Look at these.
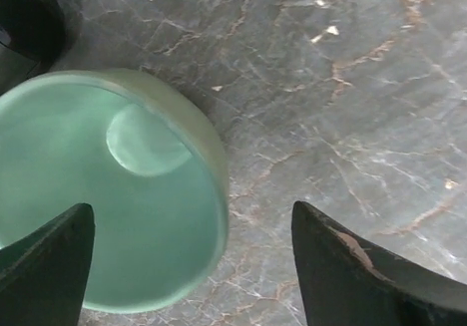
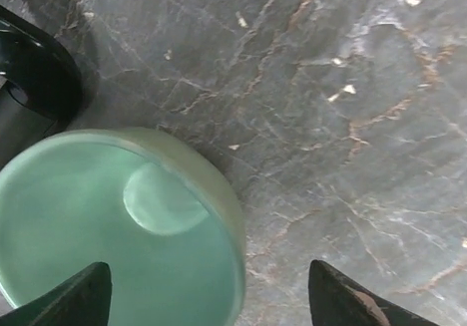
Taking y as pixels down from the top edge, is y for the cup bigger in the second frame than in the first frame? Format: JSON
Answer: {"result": "yes"}
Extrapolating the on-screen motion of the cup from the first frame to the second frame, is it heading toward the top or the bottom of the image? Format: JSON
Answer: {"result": "the bottom"}
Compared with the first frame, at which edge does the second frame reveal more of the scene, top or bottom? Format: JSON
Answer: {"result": "top"}
